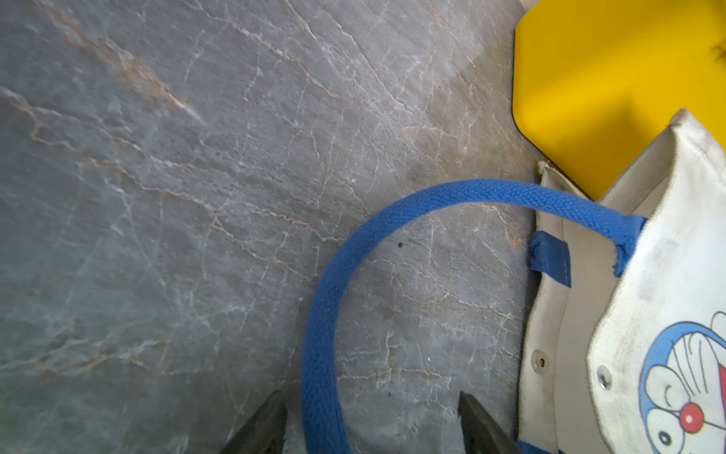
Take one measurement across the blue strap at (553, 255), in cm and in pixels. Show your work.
Physical size ≈ 2.8 cm
Edge pixels: (545, 273), (562, 240)
Size in pixels = sqrt((562 - 545)^2 + (273 - 240)^2) = 37 px
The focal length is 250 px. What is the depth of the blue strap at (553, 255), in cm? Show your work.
Distance from the camera = focal length * physical size / size in pixels = 250 * 2.8 / 37 = 18.9 cm
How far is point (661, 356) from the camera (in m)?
0.130
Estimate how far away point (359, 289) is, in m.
0.117
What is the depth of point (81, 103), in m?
0.078
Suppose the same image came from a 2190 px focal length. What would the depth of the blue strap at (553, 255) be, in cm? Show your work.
Distance from the camera = focal length * physical size / size in pixels = 2190 * 2.8 / 37 = 165.7 cm
